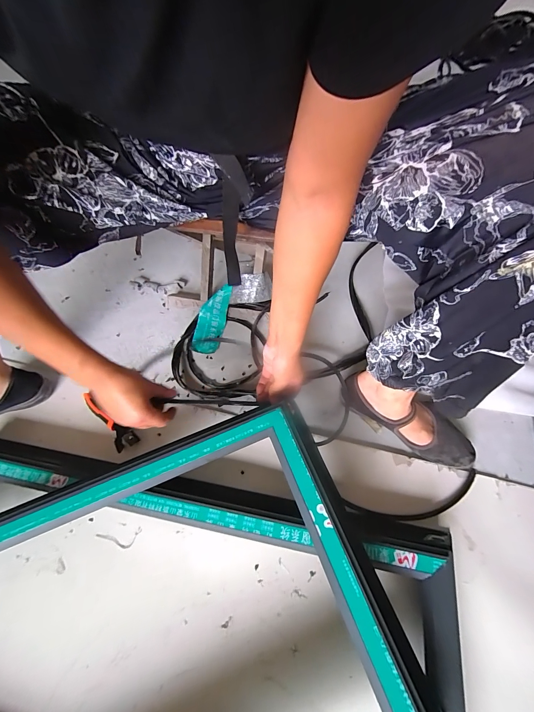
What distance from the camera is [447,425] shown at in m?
0.544

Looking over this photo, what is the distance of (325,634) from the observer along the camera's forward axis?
1.459ft

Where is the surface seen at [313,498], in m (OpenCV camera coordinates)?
(0.065, 0.196, 0.406)

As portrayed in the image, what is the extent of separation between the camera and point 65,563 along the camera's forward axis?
508 mm

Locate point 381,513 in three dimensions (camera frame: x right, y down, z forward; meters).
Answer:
(0.194, 0.266, 0.499)

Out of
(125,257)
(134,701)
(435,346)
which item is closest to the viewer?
(435,346)

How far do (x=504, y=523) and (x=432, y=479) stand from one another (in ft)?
0.397

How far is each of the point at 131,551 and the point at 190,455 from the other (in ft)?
0.762

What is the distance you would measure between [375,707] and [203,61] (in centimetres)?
72.1

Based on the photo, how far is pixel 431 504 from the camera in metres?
0.504

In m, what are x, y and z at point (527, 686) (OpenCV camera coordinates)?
(0.359, 0.456, 0.407)

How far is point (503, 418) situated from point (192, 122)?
702 mm

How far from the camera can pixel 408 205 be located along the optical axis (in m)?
0.319

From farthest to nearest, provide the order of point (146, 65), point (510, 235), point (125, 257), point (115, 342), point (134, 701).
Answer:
point (125, 257)
point (115, 342)
point (134, 701)
point (510, 235)
point (146, 65)

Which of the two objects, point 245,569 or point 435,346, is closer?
point 435,346

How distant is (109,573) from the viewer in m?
0.494

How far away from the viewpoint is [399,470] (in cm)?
53.5

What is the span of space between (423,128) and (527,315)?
0.222 meters

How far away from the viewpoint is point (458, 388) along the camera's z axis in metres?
0.417

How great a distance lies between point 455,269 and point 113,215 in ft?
1.406

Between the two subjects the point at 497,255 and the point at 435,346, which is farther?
the point at 435,346

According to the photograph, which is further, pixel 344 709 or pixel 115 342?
pixel 115 342

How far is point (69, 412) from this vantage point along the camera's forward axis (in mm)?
632
